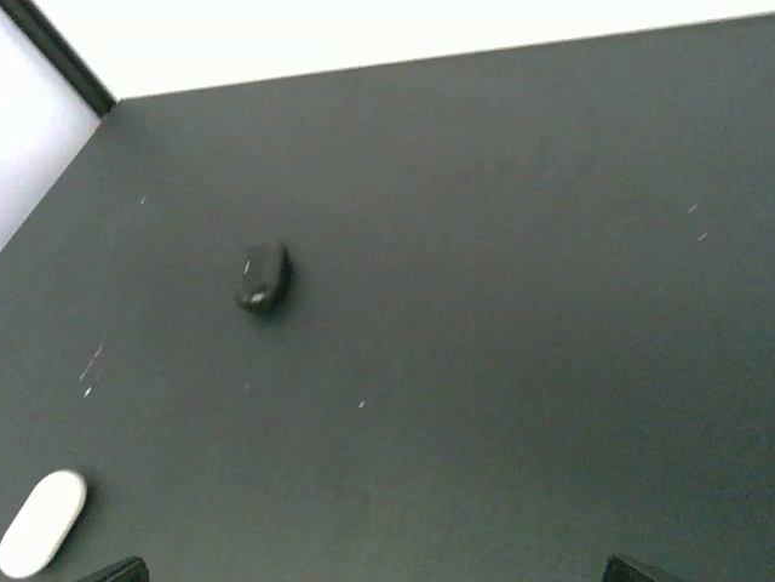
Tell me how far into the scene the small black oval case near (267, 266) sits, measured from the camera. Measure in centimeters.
40.7 centimeters
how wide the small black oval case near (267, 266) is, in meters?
0.038 meters
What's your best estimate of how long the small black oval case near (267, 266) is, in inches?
2.4 inches
